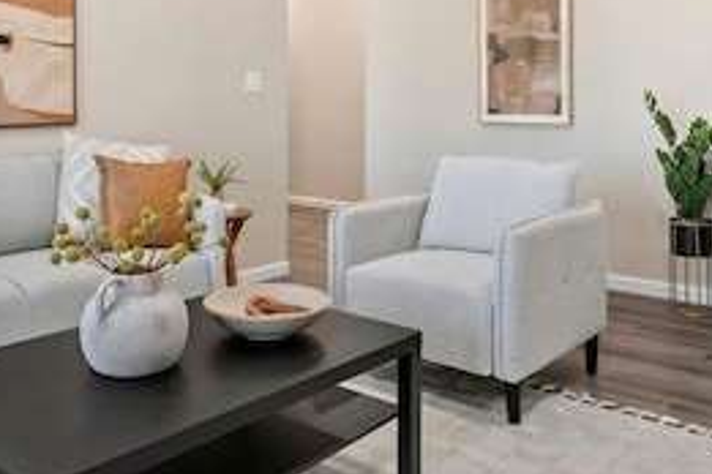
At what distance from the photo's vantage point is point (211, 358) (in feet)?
7.26

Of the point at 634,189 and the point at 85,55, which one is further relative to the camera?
the point at 634,189

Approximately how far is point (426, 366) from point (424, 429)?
64cm

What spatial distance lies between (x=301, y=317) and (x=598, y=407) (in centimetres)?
141

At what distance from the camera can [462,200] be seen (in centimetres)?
354

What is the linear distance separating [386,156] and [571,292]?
2725 mm

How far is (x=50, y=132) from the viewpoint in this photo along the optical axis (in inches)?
146

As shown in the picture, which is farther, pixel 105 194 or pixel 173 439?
pixel 105 194

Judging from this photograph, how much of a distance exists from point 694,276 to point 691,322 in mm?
429

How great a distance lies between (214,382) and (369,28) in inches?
160

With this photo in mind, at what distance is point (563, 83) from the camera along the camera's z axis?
15.8 ft

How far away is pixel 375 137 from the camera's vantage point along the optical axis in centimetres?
574

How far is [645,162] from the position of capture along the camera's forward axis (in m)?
4.65

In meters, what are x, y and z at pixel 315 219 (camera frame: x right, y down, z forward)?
(-0.39, -0.19, 7.21)

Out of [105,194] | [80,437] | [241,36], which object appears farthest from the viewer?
[241,36]

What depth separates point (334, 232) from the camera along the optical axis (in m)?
3.27

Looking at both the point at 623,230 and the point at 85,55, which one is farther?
the point at 623,230

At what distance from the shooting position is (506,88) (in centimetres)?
504

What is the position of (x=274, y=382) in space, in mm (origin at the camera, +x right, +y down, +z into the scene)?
(-211, 349, 2054)

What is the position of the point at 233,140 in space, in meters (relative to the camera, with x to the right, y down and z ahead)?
(-0.72, -0.57, 4.54)

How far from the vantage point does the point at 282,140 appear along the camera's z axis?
4.84 m

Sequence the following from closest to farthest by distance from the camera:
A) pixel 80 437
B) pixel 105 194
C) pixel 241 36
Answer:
pixel 80 437 < pixel 105 194 < pixel 241 36

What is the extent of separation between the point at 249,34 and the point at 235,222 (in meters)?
1.35
